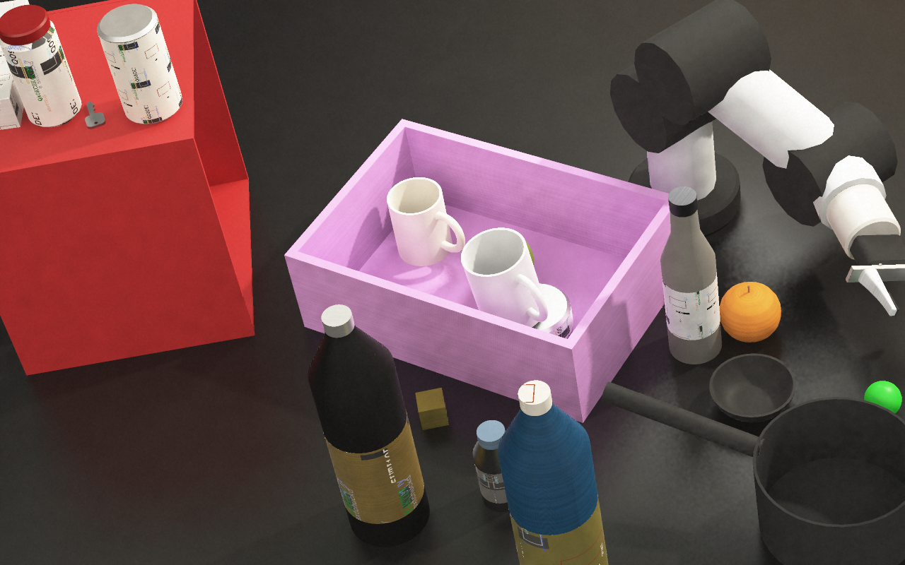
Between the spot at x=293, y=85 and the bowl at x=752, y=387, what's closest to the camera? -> bowl at x=752, y=387
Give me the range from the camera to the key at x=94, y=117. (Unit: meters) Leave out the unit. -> 2.20
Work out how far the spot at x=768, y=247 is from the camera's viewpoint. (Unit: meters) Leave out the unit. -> 2.35
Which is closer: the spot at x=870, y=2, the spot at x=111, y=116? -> spot at x=111, y=116
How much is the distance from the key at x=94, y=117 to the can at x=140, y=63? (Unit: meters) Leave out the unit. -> 0.12
